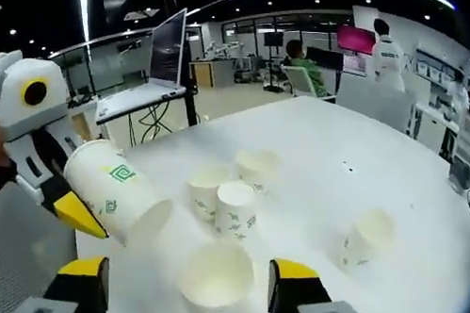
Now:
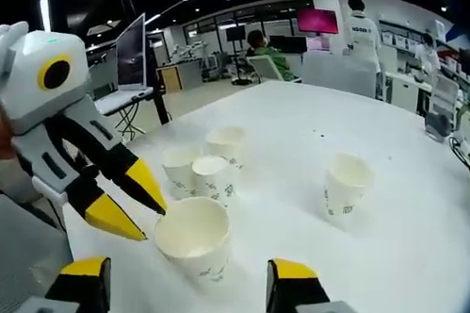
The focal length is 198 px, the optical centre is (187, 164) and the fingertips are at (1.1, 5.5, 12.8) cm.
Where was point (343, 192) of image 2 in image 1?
[363, 246]
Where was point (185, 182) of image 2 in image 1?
[207, 203]
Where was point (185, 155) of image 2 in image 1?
[211, 174]
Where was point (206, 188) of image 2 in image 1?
[228, 217]
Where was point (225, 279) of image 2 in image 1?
out of view
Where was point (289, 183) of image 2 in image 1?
[312, 222]
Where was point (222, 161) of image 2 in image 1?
[250, 191]
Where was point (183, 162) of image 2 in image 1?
[208, 184]
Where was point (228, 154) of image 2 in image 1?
[256, 180]
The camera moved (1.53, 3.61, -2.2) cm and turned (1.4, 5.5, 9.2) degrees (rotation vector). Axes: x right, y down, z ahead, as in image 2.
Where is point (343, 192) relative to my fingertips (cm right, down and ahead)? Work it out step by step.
Same point in image 1: (363, 246)
Lens distortion: too large to triangulate
Depth ≈ 19.1 cm
Right of the camera ≈ 19.7 cm
Down from the camera ≈ 3.6 cm
Offset = (right, down, depth) - fingertips = (19.7, 3.6, 19.1) - (1.1, 5.5, 12.8) = (18.6, -1.9, 6.3) cm
Would closing now pinch that exact spot? no
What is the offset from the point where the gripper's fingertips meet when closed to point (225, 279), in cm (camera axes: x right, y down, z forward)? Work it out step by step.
Same point in image 1: out of view, so can't triangulate
Depth ≈ 21.0 cm
Right of the camera ≈ 4.7 cm
Down from the camera ≈ 14.1 cm
Offset = (right, down, depth) - fingertips = (4.7, 14.1, 21.0) - (1.1, 5.5, 12.8) = (3.6, 8.6, 8.2) cm
Would closing now pinch that exact spot? no
